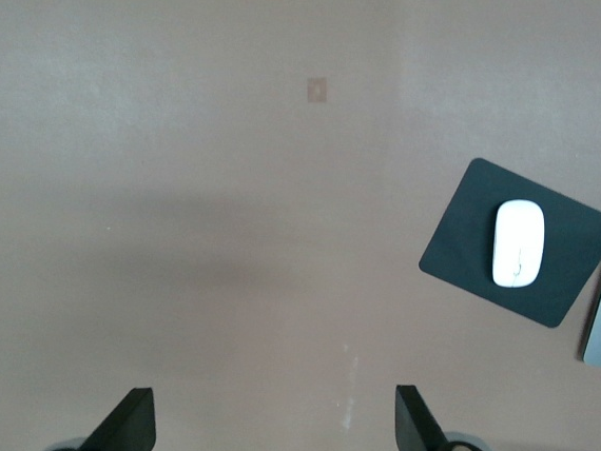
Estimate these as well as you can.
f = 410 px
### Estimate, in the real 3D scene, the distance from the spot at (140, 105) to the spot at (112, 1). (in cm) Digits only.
13.0

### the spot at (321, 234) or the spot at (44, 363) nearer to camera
spot at (321, 234)

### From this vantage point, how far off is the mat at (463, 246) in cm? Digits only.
53.3

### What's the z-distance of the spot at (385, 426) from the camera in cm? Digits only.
59.2

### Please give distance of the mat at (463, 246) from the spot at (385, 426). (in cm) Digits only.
29.0

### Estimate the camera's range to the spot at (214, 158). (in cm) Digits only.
54.7

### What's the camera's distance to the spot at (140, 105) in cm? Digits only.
54.5

